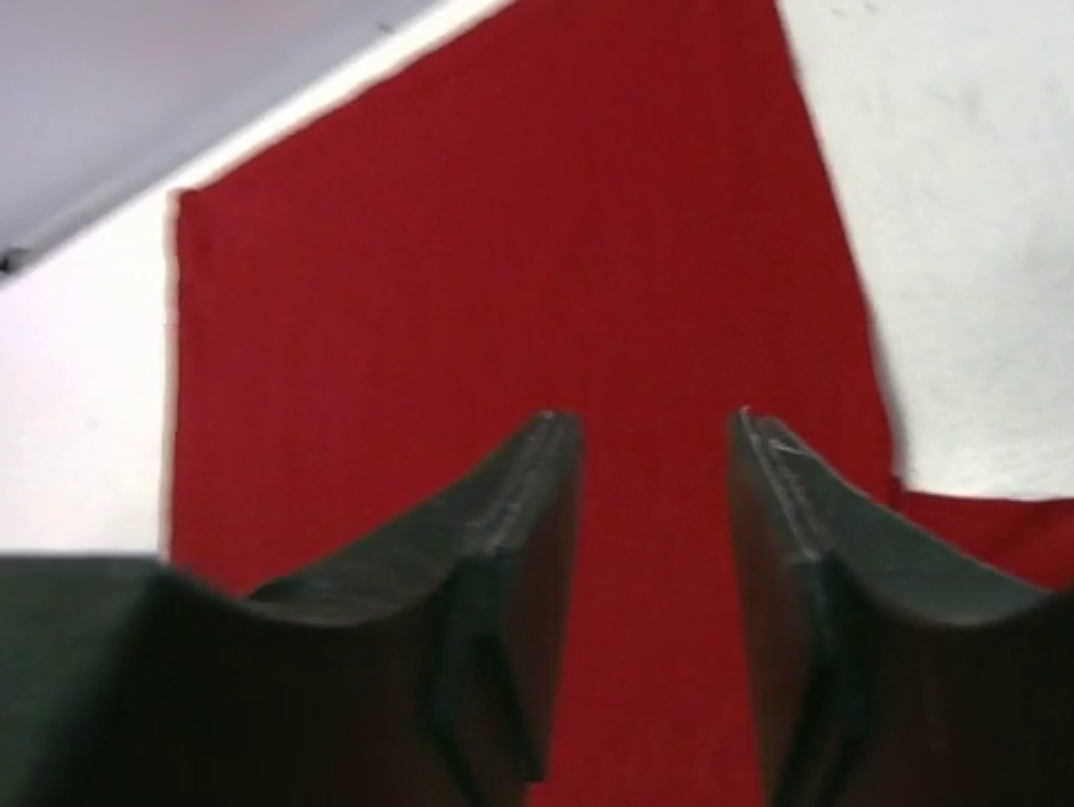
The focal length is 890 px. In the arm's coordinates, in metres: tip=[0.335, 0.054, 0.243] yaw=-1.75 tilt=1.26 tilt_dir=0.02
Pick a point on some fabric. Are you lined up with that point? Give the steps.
Fabric: pixel (574, 214)
Going straight down, the gripper lands at: (956, 508)
Gap right in the image ≈ -0.190 m
Gap up in the image ≈ 0.166 m
Image right, in the arm's axes = (cos(yaw), sin(yaw)) = (cos(-1.75), sin(-1.75)) = (-0.178, -0.984)
Image up, in the arm's axes = (-sin(yaw), cos(yaw)) = (0.984, -0.178)
Move = gap right × image right + gap up × image up = -0.190 × (-0.178, -0.984) + 0.166 × (0.984, -0.178) = (0.197, 0.157) m
New position = tip + move = (0.335, 0.054) + (0.197, 0.157) = (0.532, 0.211) m
Distance to move = √(0.197² + 0.157²) = 0.252 m
Lined up (within 0.02 m)? 0.252 ≥ 0.02, so no
